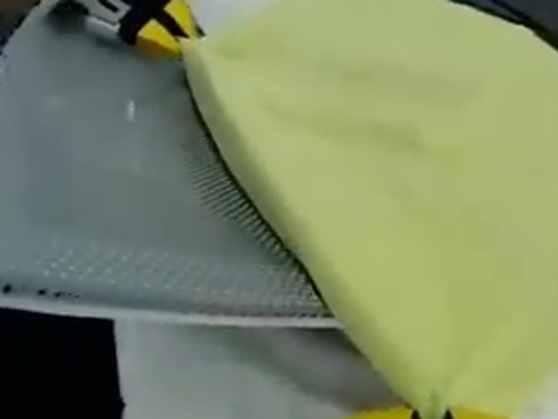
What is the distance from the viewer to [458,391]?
4.21 inches

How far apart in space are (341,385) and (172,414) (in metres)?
0.111

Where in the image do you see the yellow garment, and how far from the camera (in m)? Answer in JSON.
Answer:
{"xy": [444, 170], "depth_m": 0.160}

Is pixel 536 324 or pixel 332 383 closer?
pixel 536 324

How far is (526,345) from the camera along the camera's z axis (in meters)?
0.110

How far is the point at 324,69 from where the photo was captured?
9.38 inches

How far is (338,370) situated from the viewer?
168 mm

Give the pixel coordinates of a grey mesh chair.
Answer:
(79, 189)

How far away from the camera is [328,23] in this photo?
0.895 ft

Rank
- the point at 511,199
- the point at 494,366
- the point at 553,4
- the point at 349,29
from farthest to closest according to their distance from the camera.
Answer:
the point at 349,29 → the point at 553,4 → the point at 511,199 → the point at 494,366

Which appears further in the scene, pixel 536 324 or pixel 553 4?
pixel 553 4

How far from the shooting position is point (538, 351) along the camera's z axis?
10.7cm

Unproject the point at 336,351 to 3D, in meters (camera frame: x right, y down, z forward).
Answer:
(0.023, 0.064, 0.173)

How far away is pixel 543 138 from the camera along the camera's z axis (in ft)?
0.483

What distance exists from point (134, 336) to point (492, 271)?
8.87 inches

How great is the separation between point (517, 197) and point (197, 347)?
0.183 metres

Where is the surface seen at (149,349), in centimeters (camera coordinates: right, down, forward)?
(-8.9, 8.5, 24.0)

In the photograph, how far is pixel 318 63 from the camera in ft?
0.804

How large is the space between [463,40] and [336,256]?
15.4 cm
